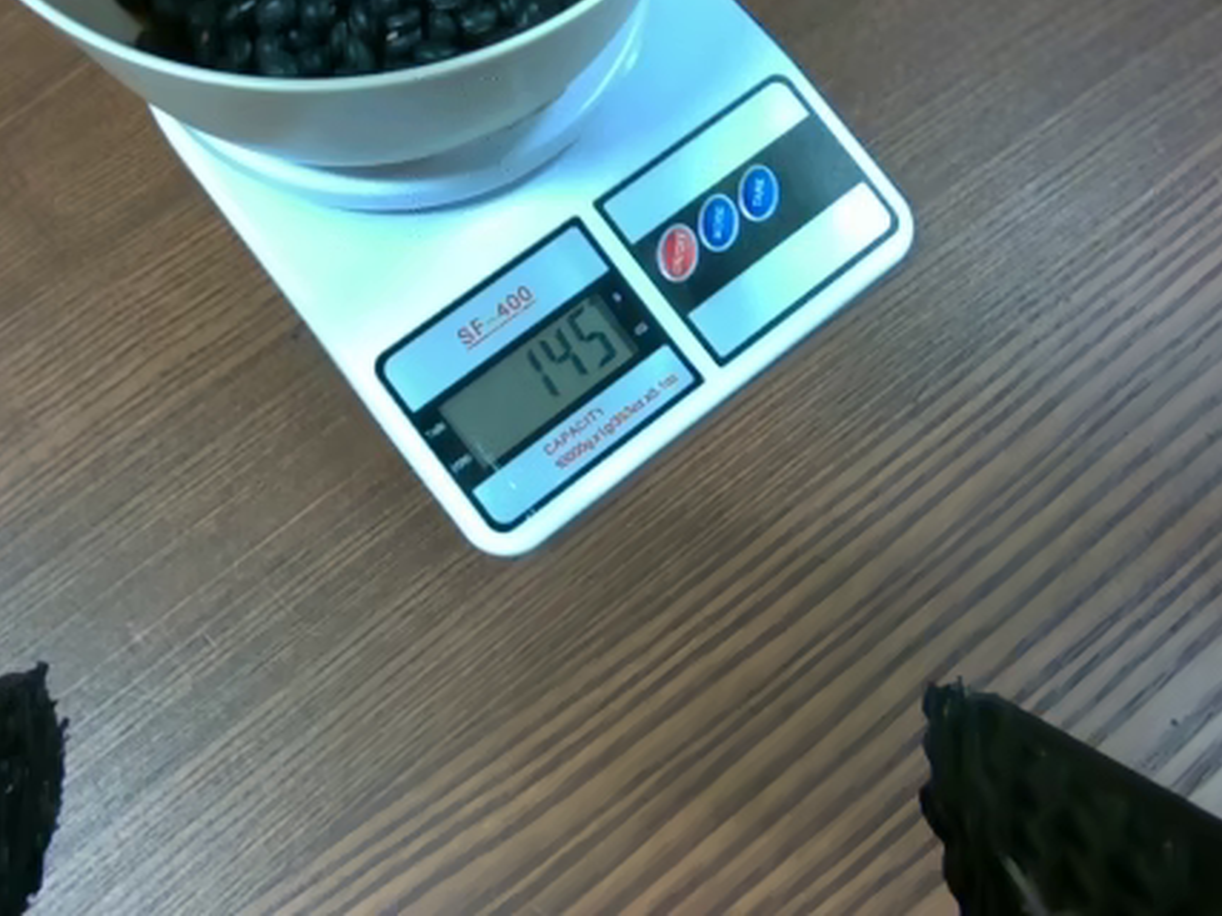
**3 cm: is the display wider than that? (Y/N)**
N

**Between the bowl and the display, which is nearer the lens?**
bowl

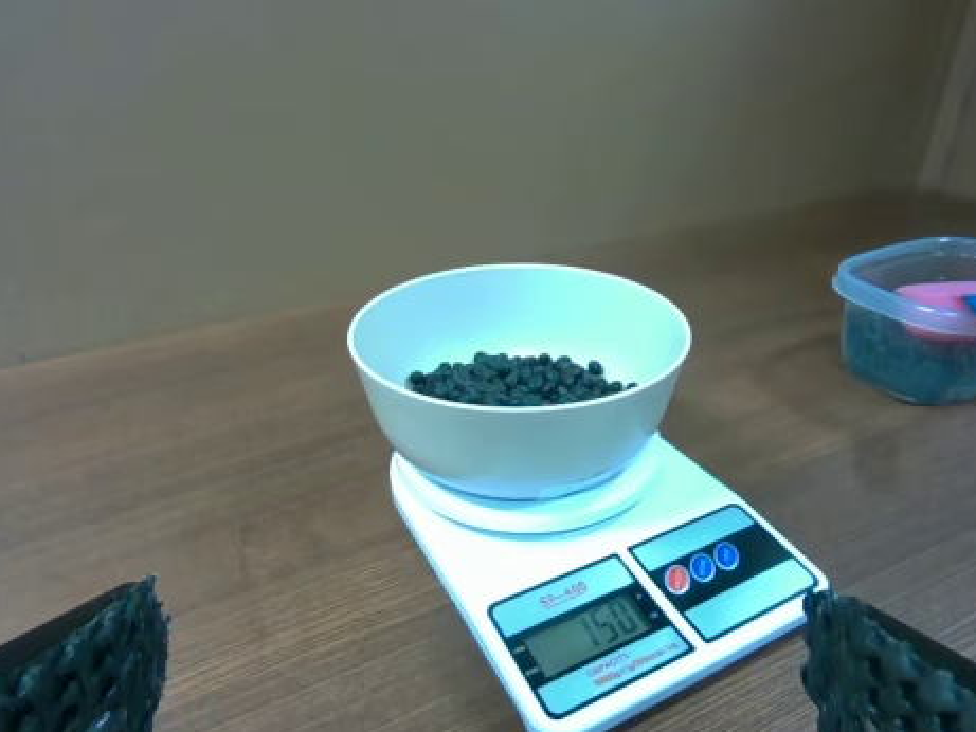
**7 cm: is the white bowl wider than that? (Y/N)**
Y

